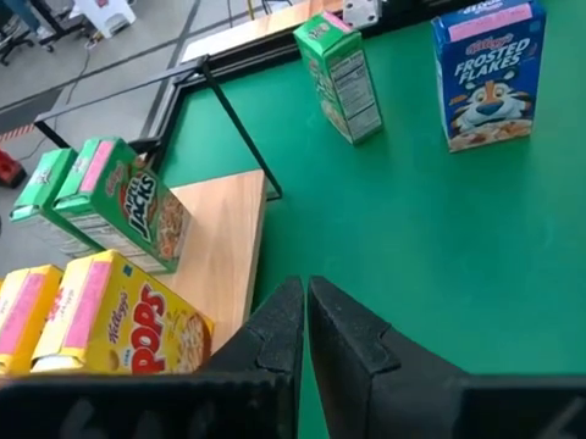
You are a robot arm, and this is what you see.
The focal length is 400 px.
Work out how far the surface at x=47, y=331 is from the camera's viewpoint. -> 0.22 m
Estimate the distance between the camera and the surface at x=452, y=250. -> 0.34 m
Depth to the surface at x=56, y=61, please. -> 3.62 m
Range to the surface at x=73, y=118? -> 2.81 m
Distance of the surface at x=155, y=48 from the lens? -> 2.95 m
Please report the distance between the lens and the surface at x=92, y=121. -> 2.67 m
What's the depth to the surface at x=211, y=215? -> 0.41 m
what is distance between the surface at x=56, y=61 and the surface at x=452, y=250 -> 4.33 m
